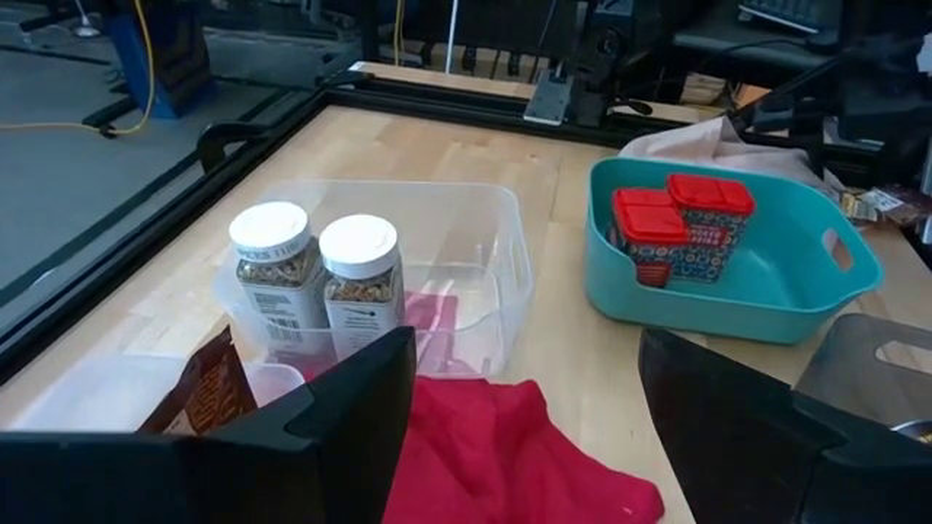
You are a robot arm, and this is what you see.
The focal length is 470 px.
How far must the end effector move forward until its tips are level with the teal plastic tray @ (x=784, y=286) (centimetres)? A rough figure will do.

29 centimeters from the fingertips.

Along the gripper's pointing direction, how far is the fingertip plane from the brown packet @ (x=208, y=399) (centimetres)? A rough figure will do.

Roughly 8 centimeters ahead of the tips.

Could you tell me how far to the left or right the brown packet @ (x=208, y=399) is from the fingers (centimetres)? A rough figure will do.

Something like 13 centimeters to the left.

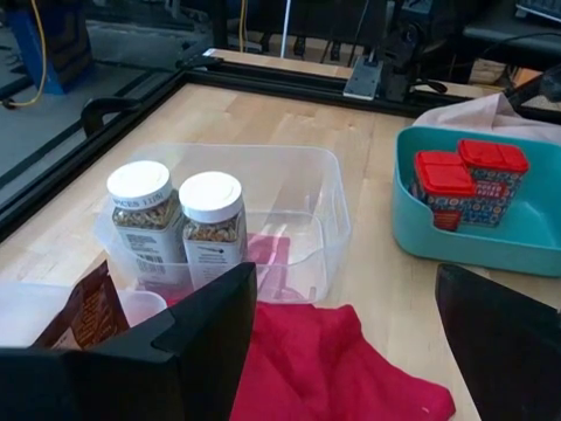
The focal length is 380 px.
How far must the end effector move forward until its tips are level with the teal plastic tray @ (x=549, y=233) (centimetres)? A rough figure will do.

29 centimeters from the fingertips.

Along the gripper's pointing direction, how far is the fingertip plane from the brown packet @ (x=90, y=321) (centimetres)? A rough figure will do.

Roughly 8 centimeters ahead of the tips.

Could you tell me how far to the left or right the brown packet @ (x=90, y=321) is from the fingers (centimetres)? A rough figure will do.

Something like 13 centimeters to the left.

